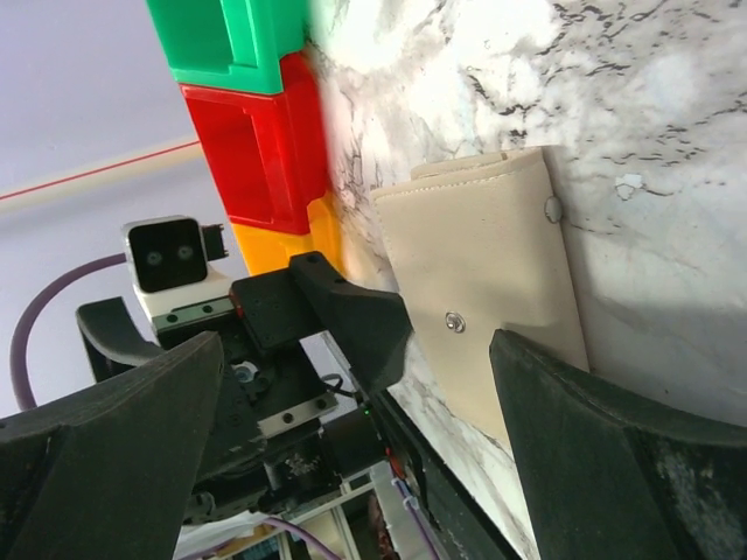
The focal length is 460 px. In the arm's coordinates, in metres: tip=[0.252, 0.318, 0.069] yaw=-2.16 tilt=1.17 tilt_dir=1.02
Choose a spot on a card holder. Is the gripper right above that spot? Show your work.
Card holder: at (475, 251)
Going straight down, the gripper lands at: (458, 305)
Error right in the picture: about -0.001 m
Error up in the picture: about 0.026 m
Picture right, in the arm's axes = (cos(yaw), sin(yaw)) = (cos(-2.16), sin(-2.16)) = (-0.556, -0.831)
Picture up, in the arm's axes = (-sin(yaw), cos(yaw)) = (0.831, -0.556)
Move = error right * picture right + error up * picture up = -0.001 * (-0.556, -0.831) + 0.026 * (0.831, -0.556) = (0.022, -0.014) m
Target = tip + move = (0.252, 0.318) + (0.022, -0.014) = (0.274, 0.304) m
Length of the move = sqrt(0.022^2 + (-0.014)^2) = 0.026 m
Lined up (within 0.02 m)? 0.026 >= 0.02, so no
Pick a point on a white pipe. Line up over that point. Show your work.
White pipe: at (141, 162)
Going straight down, the gripper lands at: (458, 305)
Error right in the picture: about -0.387 m
Error up in the picture: about -0.167 m, after correcting for the viewing angle (in raw pixels, the point is above the landing spot)
Picture right, in the arm's axes = (cos(yaw), sin(yaw)) = (cos(-2.16), sin(-2.16)) = (-0.556, -0.831)
Picture up, in the arm's axes = (-sin(yaw), cos(yaw)) = (0.831, -0.556)
Move = error right * picture right + error up * picture up = -0.387 * (-0.556, -0.831) + (-0.167) * (0.831, -0.556) = (0.076, 0.414) m
Target = tip + move = (0.252, 0.318) + (0.076, 0.414) = (0.328, 0.732) m
Length of the move = sqrt(0.076^2 + 0.414^2) = 0.421 m
Lined up already (within 0.02 m)? 0.421 >= 0.02, so no
